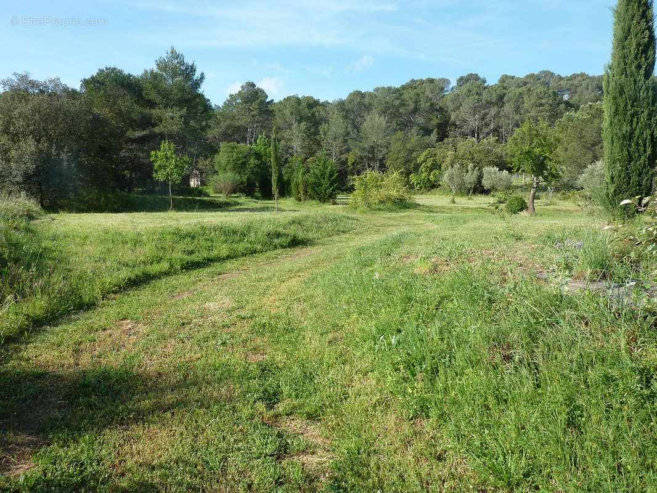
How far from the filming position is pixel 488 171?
38.5 m

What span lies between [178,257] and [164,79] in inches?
1172

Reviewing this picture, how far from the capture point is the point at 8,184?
1647cm

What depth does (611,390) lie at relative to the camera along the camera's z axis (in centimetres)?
222

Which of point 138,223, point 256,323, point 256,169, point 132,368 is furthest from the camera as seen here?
point 256,169

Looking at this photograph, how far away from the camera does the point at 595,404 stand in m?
2.20

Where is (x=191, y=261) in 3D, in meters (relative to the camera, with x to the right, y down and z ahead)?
(-2.98, 0.33, 7.96)

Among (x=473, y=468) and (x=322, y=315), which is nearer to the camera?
(x=473, y=468)

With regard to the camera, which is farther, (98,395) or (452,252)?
(452,252)

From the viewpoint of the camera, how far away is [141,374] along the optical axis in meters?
3.45

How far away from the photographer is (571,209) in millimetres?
25000

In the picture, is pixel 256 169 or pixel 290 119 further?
pixel 290 119

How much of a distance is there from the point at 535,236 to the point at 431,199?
30.3 meters

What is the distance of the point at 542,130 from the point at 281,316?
21.2 m

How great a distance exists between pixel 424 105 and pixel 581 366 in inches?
2782

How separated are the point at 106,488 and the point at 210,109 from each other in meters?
39.5

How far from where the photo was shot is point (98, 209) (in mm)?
20547

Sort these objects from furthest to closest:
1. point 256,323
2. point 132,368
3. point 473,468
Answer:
1. point 256,323
2. point 132,368
3. point 473,468

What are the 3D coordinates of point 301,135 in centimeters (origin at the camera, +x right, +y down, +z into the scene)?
(-370, -1491, 4906)

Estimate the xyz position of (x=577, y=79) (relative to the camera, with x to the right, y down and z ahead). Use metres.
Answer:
(53.32, -35.65, 77.88)

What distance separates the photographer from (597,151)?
34281 millimetres

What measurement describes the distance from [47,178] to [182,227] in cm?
1338

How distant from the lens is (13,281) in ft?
17.4
